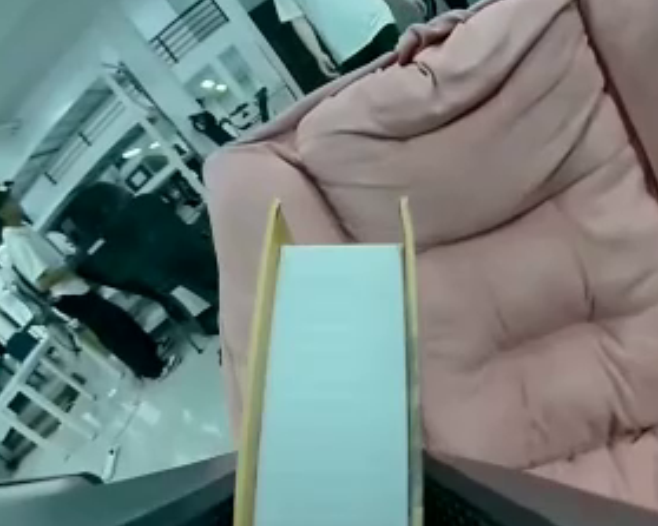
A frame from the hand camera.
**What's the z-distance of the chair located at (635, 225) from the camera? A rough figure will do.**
29cm

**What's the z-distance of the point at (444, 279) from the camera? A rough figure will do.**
39cm

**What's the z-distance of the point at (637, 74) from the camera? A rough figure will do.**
25cm

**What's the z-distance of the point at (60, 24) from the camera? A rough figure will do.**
221cm

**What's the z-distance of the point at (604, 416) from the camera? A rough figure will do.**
31cm

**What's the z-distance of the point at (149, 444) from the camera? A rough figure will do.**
175cm

